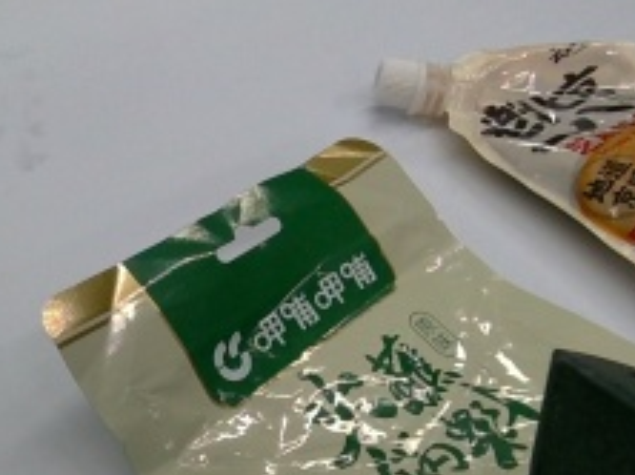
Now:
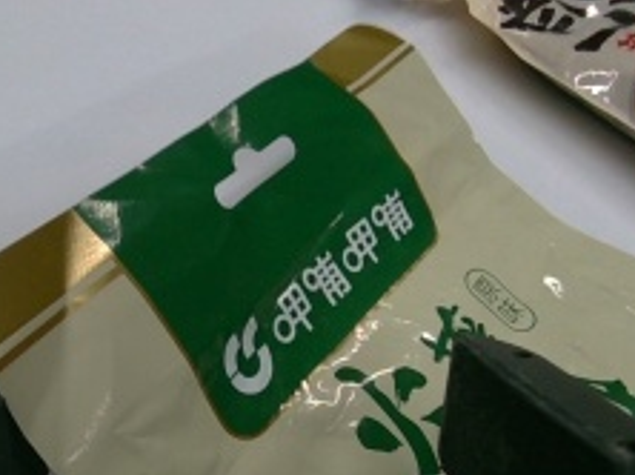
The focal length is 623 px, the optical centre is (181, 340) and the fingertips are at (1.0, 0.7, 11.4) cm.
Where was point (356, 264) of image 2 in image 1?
[325, 303]
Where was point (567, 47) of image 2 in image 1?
[526, 149]
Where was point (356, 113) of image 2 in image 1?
[334, 200]
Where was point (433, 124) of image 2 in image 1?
[401, 207]
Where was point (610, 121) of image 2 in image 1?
[553, 205]
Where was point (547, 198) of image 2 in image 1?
[494, 262]
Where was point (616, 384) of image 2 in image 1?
[518, 401]
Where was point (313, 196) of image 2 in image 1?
[294, 256]
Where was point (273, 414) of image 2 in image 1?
[248, 395]
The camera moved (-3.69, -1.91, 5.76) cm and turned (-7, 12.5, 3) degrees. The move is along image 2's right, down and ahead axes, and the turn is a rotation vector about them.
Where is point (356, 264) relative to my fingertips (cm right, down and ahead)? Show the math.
Match in image 1: (325, 303)
Lens distortion: small
Corrected for the turn = (325, 303) rotated by (7, -12.5, -3) degrees = (184, 223)
Shift in x = 184 - 356 = -172 px
Pixels from centre = 184 - 181 = 3 px
Depth = (focal length * move right - pixels from centre * move ahead) / shift = (623 * (-3.69) - 3 * 5.76) / (-172) = (-2298.87 - 17.28) / (-172) = -2316.15 / (-172) = 13.5 cm
Right of the camera = (x - centre x) * depth / focal length = (356 - 181) * 13.5 / 623 = 3.8 cm
Down from the camera = (y - centre y) * depth / focal length = (264 - 340) * 13.5 / 623 = -1.6 cm
From the fingertips = (right, down, depth) - fingertips = (3.8, -1.6, 13.5) - (1.0, 0.7, 11.4) = (2.8, -2.3, 2.1) cm
Between the fingers? no
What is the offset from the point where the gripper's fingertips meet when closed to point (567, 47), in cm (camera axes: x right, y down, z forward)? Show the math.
Match in image 1: (526, 149)
Lens distortion: small
Corrected for the turn = (526, 149) rotated by (7, -12.5, -3) degrees = (365, 69)
Shift in x = 365 - 567 = -202 px
Pixels from centre = 365 - 181 = 184 px
Depth = (focal length * move right - pixels from centre * move ahead) / shift = (623 * (-3.69) - 184 * 5.76) / (-202) = (-2298.87 - 1059.84) / (-202) = -3358.71 / (-202) = 16.6 cm
Right of the camera = (x - centre x) * depth / focal length = (567 - 181) * 16.6 / 623 = 10.3 cm
Down from the camera = (y - centre y) * depth / focal length = (47 - 340) * 16.6 / 623 = -7.8 cm
From the fingertips = (right, down, depth) - fingertips = (10.3, -7.8, 16.6) - (1.0, 0.7, 11.4) = (9.3, -8.5, 5.2) cm
Between the fingers? no
